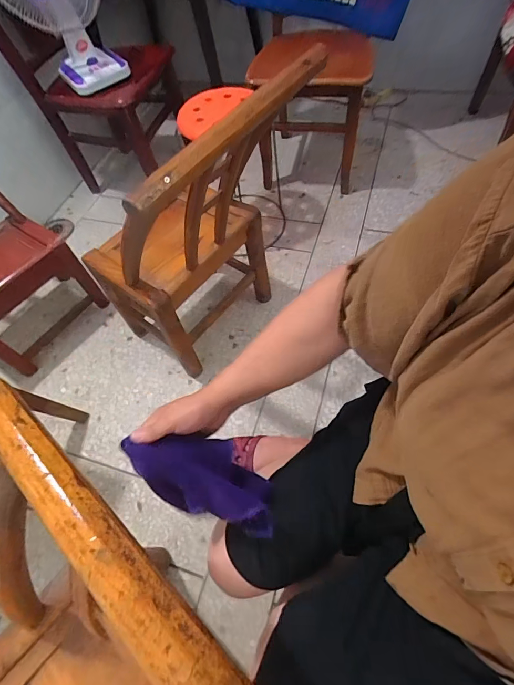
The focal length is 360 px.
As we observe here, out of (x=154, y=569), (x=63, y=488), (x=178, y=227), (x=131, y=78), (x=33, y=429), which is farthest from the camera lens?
(x=131, y=78)

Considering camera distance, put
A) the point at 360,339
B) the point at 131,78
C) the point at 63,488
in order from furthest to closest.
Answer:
the point at 131,78, the point at 360,339, the point at 63,488

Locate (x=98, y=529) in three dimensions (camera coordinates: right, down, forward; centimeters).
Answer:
(-10.4, 12.2, 23.3)

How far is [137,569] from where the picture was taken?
0.728 feet

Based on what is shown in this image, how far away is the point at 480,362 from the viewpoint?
0.223 meters

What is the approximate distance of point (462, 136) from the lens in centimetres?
141.3

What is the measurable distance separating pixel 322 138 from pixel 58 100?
0.992 metres

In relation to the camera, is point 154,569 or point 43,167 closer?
point 154,569

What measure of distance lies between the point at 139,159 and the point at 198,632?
1672 millimetres

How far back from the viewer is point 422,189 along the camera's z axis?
4.407ft

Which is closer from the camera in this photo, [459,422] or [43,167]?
[459,422]

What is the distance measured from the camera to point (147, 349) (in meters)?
1.179

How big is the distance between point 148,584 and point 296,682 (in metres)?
0.342

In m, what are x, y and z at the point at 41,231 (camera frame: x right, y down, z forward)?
(-0.664, -0.341, 1.099)

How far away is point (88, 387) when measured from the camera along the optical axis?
112.7 centimetres

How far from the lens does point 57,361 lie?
1.198 meters

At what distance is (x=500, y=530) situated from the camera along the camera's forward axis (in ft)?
0.762

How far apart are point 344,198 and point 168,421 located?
1.254 metres

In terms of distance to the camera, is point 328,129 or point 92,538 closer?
point 92,538

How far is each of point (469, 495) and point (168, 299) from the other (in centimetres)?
70.0

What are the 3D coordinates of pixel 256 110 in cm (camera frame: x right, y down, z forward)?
(0.0, -32.6, 49.9)

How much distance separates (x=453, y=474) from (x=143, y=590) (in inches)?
8.75

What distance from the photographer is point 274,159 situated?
1.584 m
